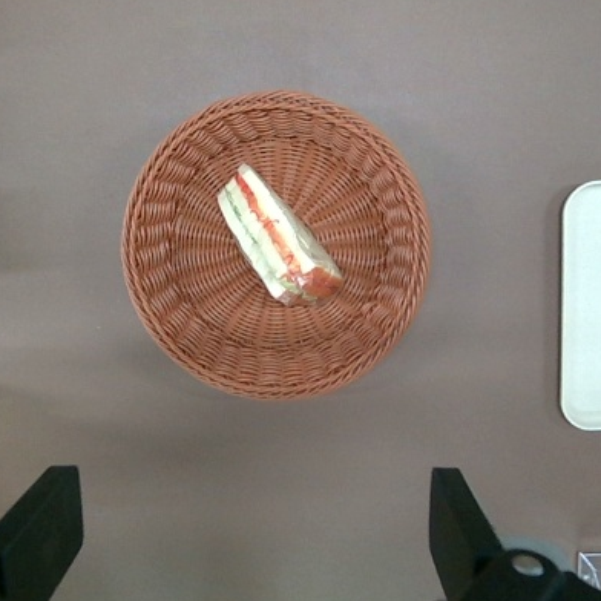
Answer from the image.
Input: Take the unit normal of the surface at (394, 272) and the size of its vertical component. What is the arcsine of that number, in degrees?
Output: about 33 deg
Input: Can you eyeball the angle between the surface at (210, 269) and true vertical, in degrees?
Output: about 90 deg
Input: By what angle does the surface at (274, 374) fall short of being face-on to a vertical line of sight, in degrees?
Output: about 50 deg
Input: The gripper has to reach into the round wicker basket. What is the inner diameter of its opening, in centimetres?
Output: about 27.4 cm
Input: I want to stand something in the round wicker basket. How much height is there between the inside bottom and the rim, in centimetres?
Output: about 4.7 cm
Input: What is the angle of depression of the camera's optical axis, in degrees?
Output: about 80 deg
